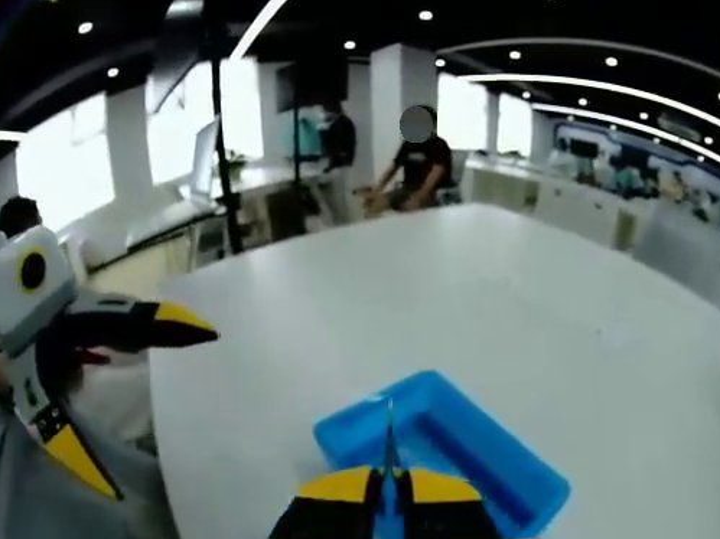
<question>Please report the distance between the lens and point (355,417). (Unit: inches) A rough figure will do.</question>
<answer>9 in</answer>
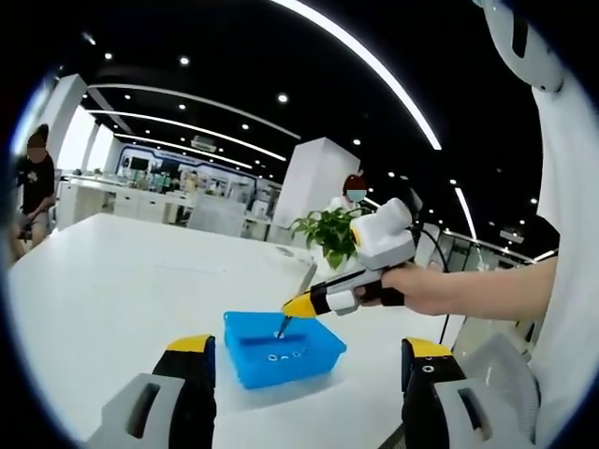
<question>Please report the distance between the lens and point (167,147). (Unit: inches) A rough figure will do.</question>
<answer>148 in</answer>
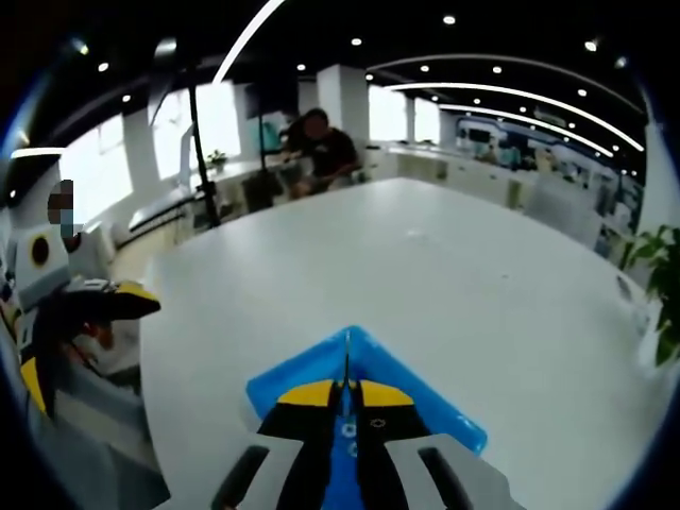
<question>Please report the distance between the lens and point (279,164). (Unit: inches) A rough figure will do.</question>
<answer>74 in</answer>
